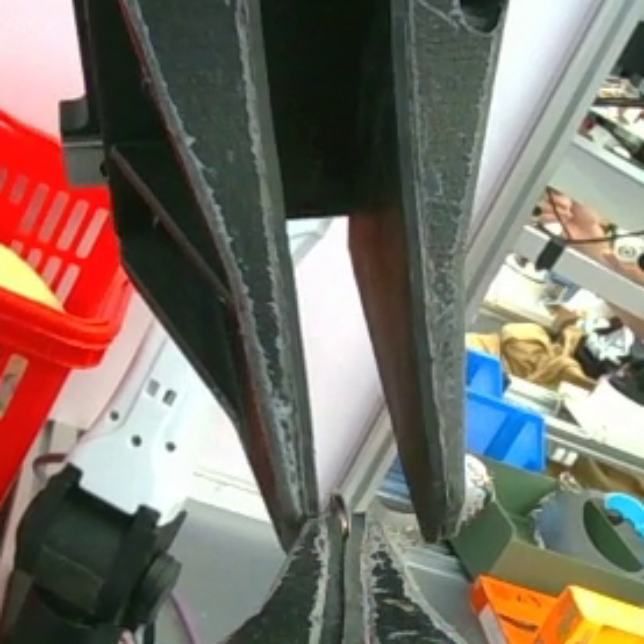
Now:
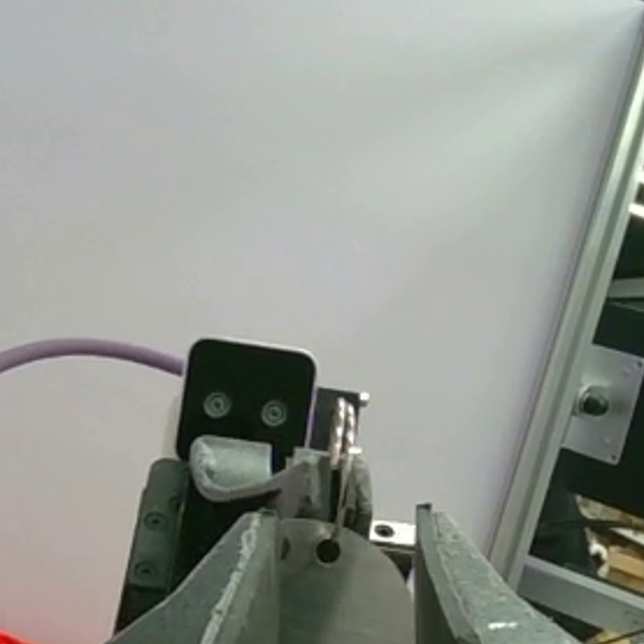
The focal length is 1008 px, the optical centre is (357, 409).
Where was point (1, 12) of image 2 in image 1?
out of view
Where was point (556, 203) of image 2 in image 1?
out of view
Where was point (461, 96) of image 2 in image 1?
out of view
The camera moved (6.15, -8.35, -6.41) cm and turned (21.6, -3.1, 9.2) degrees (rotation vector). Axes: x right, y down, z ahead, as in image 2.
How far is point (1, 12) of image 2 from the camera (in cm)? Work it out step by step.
Match in image 1: out of view, so can't triangulate
Depth ≈ 81.4 cm
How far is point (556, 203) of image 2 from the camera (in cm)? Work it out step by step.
Match in image 1: out of view, so can't triangulate
Depth ≈ 90.9 cm
